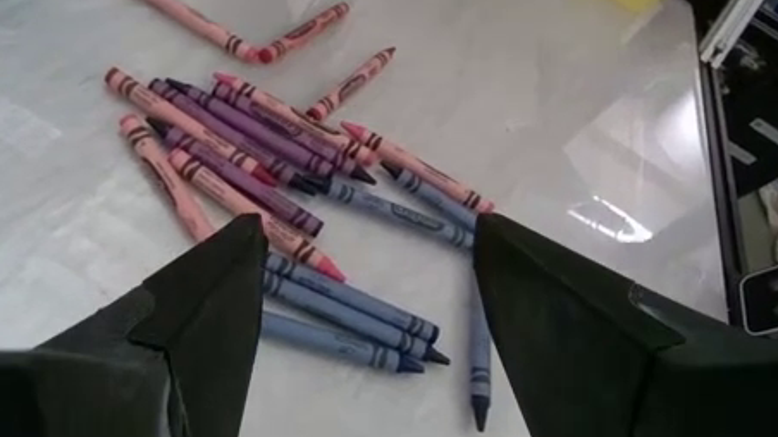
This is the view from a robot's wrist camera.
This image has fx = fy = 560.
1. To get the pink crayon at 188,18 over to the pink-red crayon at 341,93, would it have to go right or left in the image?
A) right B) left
A
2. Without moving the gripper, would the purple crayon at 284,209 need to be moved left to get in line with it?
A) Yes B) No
B
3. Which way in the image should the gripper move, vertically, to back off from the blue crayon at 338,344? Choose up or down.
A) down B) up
B
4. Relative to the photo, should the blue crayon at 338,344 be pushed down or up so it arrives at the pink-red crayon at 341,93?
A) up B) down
A
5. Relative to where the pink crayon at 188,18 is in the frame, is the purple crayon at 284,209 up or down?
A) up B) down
B
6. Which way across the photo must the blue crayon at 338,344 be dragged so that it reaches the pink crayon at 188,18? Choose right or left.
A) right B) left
B
